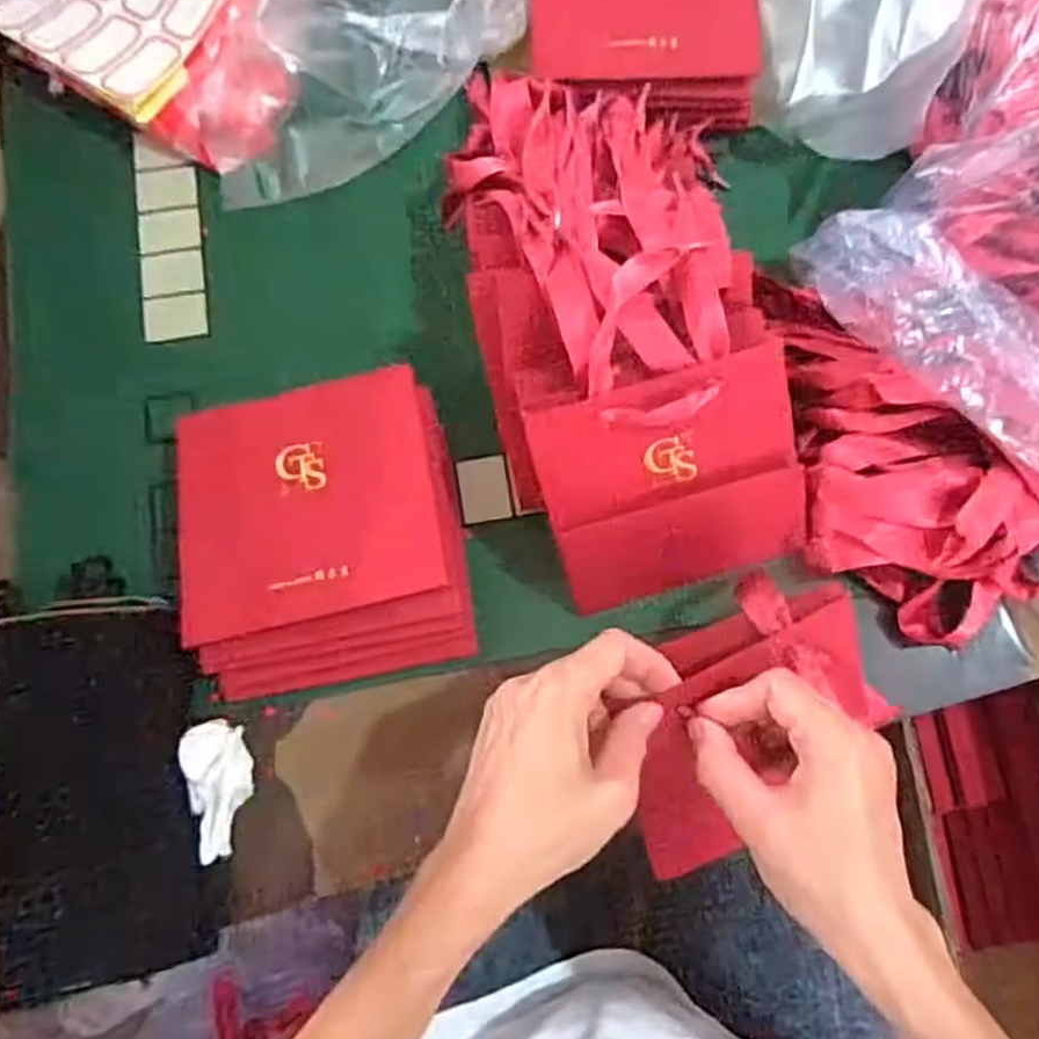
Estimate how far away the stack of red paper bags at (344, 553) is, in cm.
48.0
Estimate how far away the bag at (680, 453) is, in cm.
45.6
